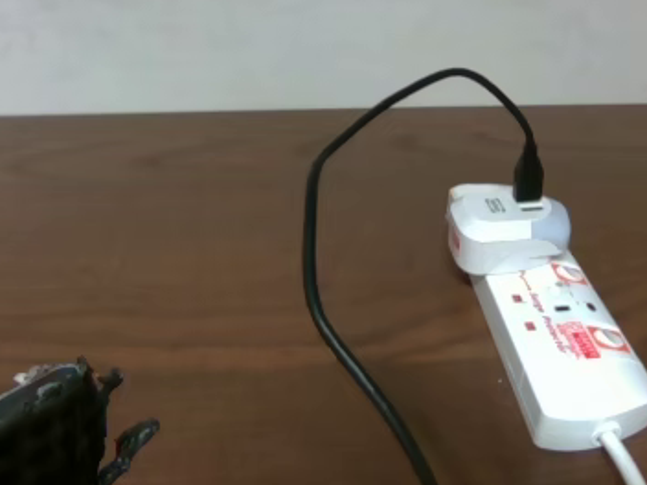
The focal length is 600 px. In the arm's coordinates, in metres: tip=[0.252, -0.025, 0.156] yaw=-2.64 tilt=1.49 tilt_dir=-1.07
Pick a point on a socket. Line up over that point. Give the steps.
Socket: pixel (561, 331)
Going straight down, the gripper lands: below the picture
Gap right in the picture ≈ 0.086 m
Gap up in the picture ≈ 0.164 m
Picture right, in the arm's axes = (cos(yaw), sin(yaw)) = (cos(-2.64), sin(-2.64)) = (-0.877, -0.481)
Picture up, in the arm's axes = (-sin(yaw), cos(yaw)) = (0.481, -0.877)
Move = gap right * picture right + gap up * picture up = 0.086 * (-0.877, -0.481) + 0.164 * (0.481, -0.877) = (0.003, -0.185) m
Target = tip + move = (0.252, -0.025) + (0.003, -0.185) = (0.255, -0.210) m
Length of the move = sqrt(0.003^2 + (-0.185)^2) = 0.185 m
Lined up before the move (within 0.02 m)? 0.185 >= 0.02, so no
